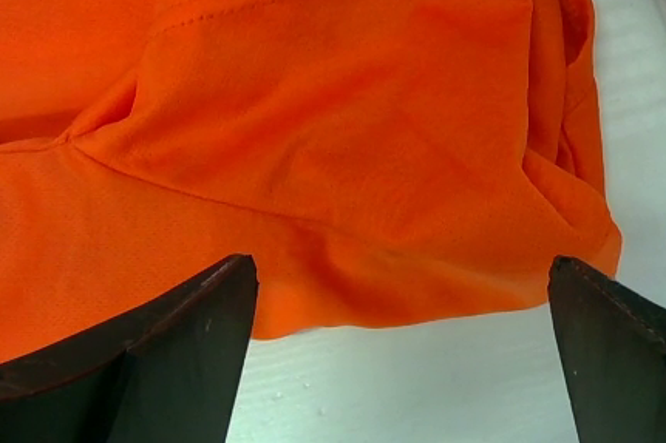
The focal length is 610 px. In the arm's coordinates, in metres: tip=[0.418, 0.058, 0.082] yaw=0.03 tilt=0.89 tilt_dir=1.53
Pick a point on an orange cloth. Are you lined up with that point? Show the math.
Orange cloth: at (331, 82)
Spot straight below the gripper: (390, 256)
Offset right in the picture ~ -0.018 m
Offset up in the picture ~ 0.056 m
Picture right, in the arm's axes = (cos(yaw), sin(yaw)) = (cos(0.03), sin(0.03)) = (1.000, 0.030)
Picture up, in the arm's axes = (-sin(yaw), cos(yaw)) = (-0.030, 1.000)
Move = offset right * picture right + offset up * picture up = -0.018 * (1.000, 0.030) + 0.056 * (-0.030, 1.000) = (-0.020, 0.055) m
New position = tip + move = (0.418, 0.058) + (-0.020, 0.055) = (0.398, 0.113) m
Distance to move = sqrt((-0.020)**2 + 0.055**2) = 0.059 m
Lined up (within 0.02 m)? 0.059 >= 0.02, so no
